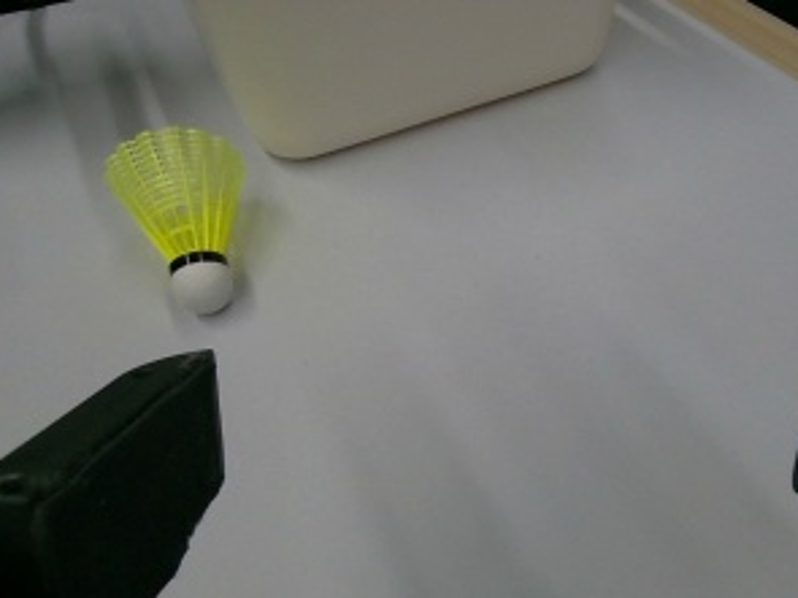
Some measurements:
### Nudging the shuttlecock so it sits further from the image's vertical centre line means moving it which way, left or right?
left

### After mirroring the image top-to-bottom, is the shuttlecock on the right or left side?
left

